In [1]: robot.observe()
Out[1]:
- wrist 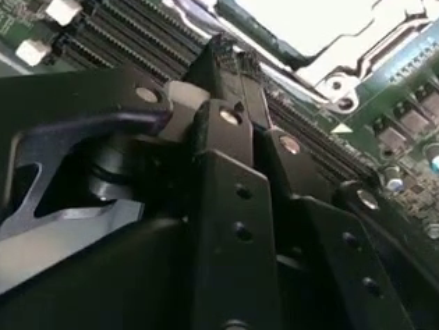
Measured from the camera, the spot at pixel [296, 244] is 100 mm away.
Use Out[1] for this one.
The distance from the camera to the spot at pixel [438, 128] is 223 mm.
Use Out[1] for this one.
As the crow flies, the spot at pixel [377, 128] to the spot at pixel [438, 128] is 25 mm.
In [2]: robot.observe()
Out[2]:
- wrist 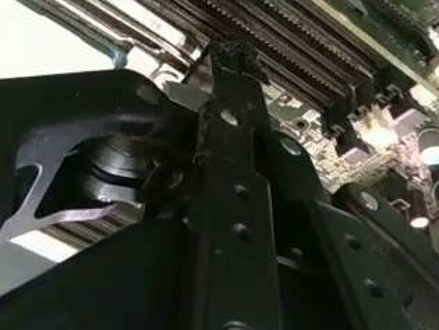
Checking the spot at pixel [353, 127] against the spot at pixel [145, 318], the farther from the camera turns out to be the spot at pixel [353, 127].
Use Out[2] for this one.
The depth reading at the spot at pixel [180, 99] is 125 mm.
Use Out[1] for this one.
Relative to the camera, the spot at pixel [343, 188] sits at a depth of 120 mm.
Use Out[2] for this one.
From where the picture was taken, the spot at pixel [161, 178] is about 113 mm away.
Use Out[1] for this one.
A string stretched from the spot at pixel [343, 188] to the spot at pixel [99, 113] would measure 55 mm.
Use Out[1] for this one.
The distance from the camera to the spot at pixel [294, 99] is 215 mm.
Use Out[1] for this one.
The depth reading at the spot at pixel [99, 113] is 97 mm.
